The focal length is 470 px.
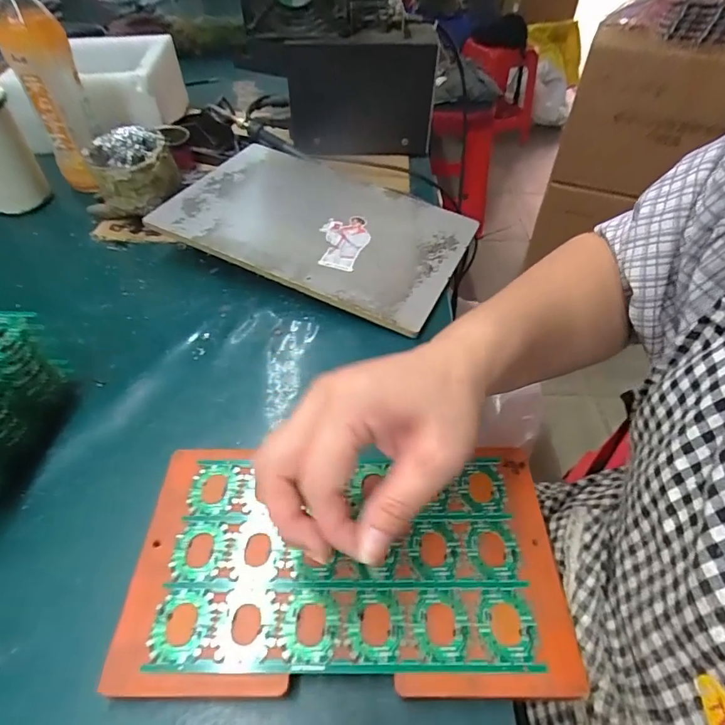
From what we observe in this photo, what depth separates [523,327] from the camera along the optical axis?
0.273m

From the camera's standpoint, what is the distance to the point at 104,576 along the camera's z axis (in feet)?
0.926

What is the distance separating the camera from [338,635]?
0.242 m

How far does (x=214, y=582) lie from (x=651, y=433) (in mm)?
254

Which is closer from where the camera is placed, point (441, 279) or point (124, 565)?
point (124, 565)

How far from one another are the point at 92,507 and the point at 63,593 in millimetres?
53

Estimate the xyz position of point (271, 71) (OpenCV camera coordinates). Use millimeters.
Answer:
(-119, -381, 610)

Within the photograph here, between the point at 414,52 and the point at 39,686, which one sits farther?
the point at 414,52

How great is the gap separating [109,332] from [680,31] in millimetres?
1578

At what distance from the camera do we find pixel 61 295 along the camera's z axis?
0.460 metres

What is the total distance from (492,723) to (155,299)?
0.428 meters

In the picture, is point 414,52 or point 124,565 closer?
point 124,565

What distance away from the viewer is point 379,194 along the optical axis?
1.818 feet

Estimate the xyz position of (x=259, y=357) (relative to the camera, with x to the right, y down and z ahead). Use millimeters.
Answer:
(-89, -4, 403)

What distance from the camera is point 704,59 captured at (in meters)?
1.248

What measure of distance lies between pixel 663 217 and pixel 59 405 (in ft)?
1.457

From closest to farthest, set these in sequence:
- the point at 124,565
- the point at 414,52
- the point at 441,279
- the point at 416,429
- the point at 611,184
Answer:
the point at 416,429 → the point at 124,565 → the point at 441,279 → the point at 414,52 → the point at 611,184

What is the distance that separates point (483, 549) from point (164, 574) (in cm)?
18.4

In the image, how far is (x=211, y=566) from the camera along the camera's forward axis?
0.267m

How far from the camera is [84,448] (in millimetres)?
340

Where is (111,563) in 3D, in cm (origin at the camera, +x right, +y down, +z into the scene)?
(-15.4, 12.4, 28.7)

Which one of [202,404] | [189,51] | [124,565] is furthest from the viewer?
[189,51]

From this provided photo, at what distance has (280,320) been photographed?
43.5 centimetres
